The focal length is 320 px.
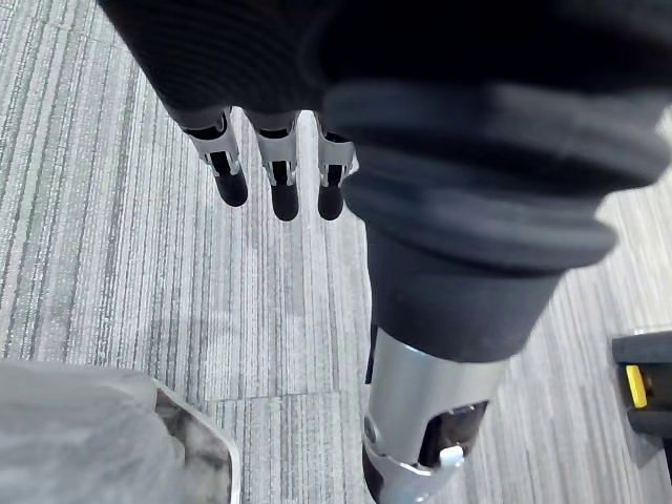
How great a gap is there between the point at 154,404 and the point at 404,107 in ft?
1.180

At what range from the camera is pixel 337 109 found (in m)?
0.063

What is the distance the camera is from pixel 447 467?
73 mm

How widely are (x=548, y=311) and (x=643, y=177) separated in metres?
0.828

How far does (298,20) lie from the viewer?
0.054 meters

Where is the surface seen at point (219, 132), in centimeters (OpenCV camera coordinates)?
(-4.6, -4.8, 11.8)

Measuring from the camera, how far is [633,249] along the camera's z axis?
1117 mm

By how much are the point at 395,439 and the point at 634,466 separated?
1.116 metres

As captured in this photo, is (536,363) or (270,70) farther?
(536,363)

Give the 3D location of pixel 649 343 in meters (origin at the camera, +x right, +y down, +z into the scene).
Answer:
(0.763, 0.203, 0.790)

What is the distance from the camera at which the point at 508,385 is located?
0.627 metres

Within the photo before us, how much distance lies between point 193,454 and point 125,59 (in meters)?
0.497

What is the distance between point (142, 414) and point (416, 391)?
33.3 cm

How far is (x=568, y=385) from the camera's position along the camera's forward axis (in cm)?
72.0

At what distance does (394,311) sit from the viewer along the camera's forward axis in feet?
0.200

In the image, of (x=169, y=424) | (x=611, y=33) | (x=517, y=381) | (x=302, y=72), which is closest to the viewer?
(x=611, y=33)

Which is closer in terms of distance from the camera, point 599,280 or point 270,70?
point 270,70

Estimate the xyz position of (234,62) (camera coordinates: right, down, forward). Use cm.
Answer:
(-2.3, -4.1, 6.6)

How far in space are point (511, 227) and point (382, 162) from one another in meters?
0.026

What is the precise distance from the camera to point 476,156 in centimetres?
5.2

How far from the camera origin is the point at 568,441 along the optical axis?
2.212 ft

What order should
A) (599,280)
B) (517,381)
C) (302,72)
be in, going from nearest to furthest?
(302,72), (517,381), (599,280)

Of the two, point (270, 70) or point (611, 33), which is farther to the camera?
point (270, 70)
